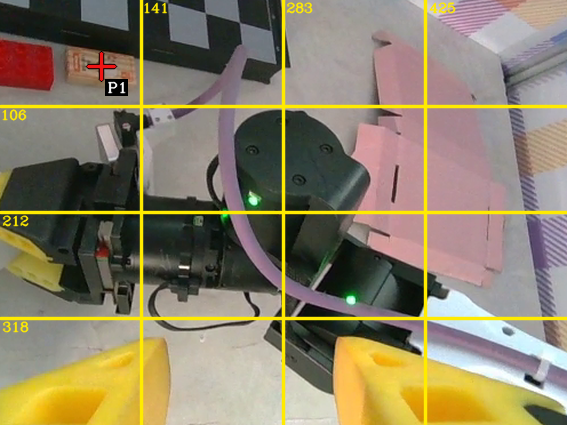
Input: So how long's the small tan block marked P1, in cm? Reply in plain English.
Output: I make the small tan block marked P1 about 6.0 cm.
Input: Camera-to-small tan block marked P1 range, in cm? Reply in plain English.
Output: Roughly 39.6 cm from the viewpoint.
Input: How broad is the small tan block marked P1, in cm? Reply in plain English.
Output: 3.2 cm or so.
